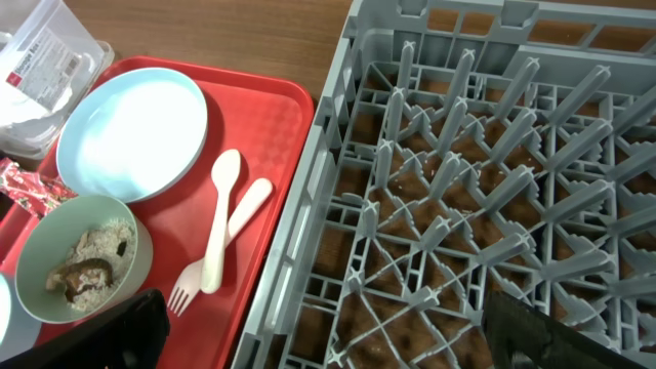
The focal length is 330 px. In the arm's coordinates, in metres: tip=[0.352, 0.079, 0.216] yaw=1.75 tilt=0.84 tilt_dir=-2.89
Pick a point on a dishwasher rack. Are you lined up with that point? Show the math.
Dishwasher rack: at (461, 185)
Going straight down, the gripper lands at: (345, 321)
Offset right in the image: about 0.118 m
Offset up in the image: about 0.126 m
Image right, in the arm's axes = (cos(yaw), sin(yaw)) = (cos(1.75), sin(1.75)) = (-0.178, 0.984)
Image up, in the arm's axes = (-sin(yaw), cos(yaw)) = (-0.984, -0.178)
Move = offset right * image right + offset up * image up = 0.118 * (-0.178, 0.984) + 0.126 * (-0.984, -0.178) = (-0.145, 0.094) m
Target = tip + move = (0.352, 0.079) + (-0.145, 0.094) = (0.207, 0.173) m
Length of the move = sqrt((-0.145)^2 + 0.094^2) = 0.173 m
Lined up (within 0.02 m)? 0.173 >= 0.02, so no
